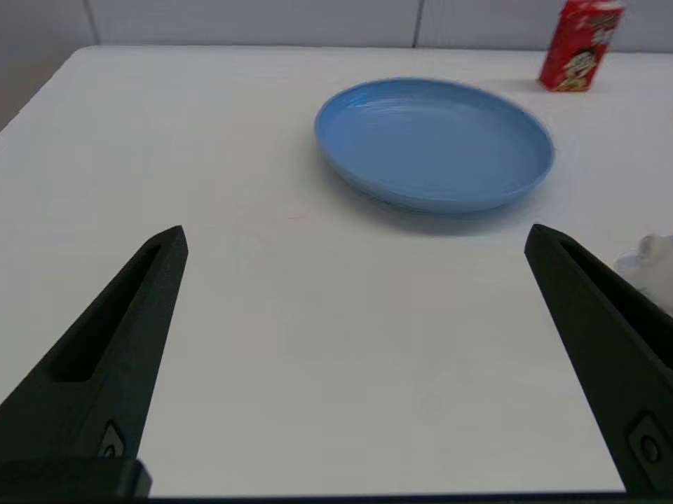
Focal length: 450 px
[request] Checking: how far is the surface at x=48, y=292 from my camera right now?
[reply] Approximately 27.5 cm.
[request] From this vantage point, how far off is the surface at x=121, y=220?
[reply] 32.7 cm.
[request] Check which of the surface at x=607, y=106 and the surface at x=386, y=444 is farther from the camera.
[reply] The surface at x=607, y=106 is more distant.
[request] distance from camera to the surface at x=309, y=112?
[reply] About 45.5 cm.
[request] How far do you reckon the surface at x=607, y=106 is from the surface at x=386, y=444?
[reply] About 45.5 cm, straight-line.
